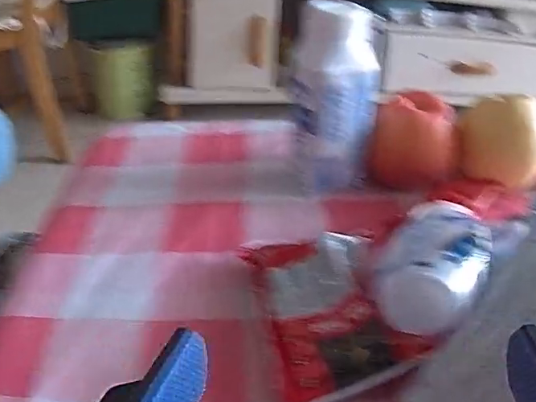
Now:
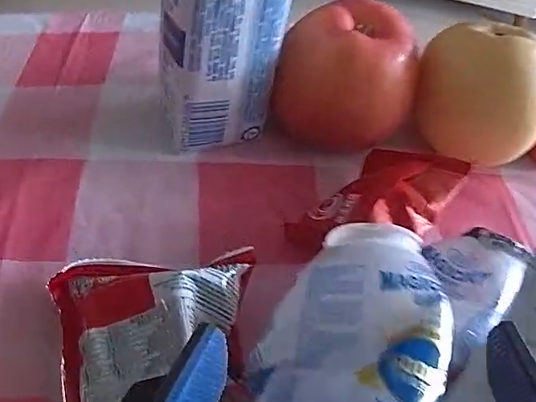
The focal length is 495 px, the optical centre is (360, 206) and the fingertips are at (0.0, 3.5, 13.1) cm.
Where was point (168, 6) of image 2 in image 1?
[300, 97]
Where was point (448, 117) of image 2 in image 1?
[481, 158]
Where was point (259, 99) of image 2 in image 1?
[361, 157]
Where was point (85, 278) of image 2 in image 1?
[267, 249]
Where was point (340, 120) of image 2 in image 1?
[412, 166]
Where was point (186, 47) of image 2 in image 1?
[316, 122]
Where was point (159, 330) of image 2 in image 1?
[322, 263]
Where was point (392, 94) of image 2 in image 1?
[443, 148]
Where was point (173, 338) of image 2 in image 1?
[329, 265]
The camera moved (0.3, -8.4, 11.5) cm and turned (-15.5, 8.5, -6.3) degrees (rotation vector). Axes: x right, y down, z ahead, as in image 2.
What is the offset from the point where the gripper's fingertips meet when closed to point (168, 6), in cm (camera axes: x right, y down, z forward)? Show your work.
Match in image 1: (300, 97)
Lens distortion: too large to triangulate
Estimated depth ≈ 17.4 cm
Right of the camera ≈ -7.6 cm
Down from the camera ≈ -7.9 cm
From the fingertips = (right, down, depth) - fingertips = (-7.6, -7.9, 17.4) - (0.0, 3.5, 13.1) = (-7.6, -11.4, 4.3) cm
If I closed now, would that point be between the fingertips? no
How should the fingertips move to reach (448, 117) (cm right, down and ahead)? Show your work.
Match in image 1: (481, 158)
Lens distortion: small
Without the rotation = (481, 158) rotated by (15.5, -8.5, 6.3) degrees = (422, 29)
Disparity in y = 29 - 117 = -88 px
Pixels from centre = 29 - 206 = -177 px
Depth = (focal length · move down - pixels from centre · move ahead) / disparity = (495 · (-8.4) - (-177) · 11.5) / (-88) = (-4158 - (-2035.5)) / (-88) = -2122.5 / (-88) = 24.1 cm
Right of the camera = (x - centre x) · depth / focal length = (448 - 360) · 24.1 / 495 = 4.3 cm
Down from the camera = (y - centre y) · depth / focal length = (117 - 206) · 24.1 / 495 = -4.3 cm
From the fingertips = (right, down, depth) - fingertips = (4.3, -4.3, 24.1) - (0.0, 3.5, 13.1) = (4.3, -7.8, 11.0) cm
If I closed now, would that point be between the fingertips? no
